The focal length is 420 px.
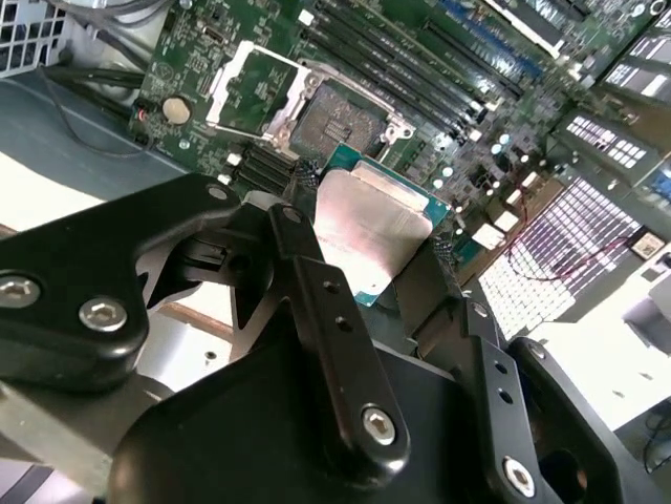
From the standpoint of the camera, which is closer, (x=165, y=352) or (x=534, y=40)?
(x=534, y=40)

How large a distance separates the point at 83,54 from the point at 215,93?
0.443 ft

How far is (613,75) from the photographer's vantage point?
294mm

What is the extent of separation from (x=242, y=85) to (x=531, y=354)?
278 mm

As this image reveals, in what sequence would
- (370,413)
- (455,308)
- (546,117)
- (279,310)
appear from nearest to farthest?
(370,413) < (279,310) < (455,308) < (546,117)

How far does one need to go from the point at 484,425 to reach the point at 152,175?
0.987ft

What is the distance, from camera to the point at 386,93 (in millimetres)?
311

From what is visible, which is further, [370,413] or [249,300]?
[249,300]

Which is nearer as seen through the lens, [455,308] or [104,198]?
[455,308]

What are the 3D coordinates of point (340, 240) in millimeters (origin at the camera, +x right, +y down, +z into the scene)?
(2, -3, 148)

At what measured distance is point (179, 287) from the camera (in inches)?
3.94

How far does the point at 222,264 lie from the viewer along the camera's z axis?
10.4cm

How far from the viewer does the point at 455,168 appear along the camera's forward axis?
0.342 m

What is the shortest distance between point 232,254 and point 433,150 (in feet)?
0.855

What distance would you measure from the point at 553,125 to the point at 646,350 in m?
0.327

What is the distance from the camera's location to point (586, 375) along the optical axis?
1.646ft

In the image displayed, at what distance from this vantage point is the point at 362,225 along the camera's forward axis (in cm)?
14.4

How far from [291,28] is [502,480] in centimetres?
30.0

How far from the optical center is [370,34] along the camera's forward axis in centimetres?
28.8

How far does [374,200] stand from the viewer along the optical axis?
0.139 metres

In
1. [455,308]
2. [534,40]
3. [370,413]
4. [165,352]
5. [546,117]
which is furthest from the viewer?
[165,352]

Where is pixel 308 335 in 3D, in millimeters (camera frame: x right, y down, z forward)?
(-5, 16, 76)

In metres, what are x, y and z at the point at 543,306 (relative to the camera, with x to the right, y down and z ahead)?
(0.139, 0.037, 0.275)
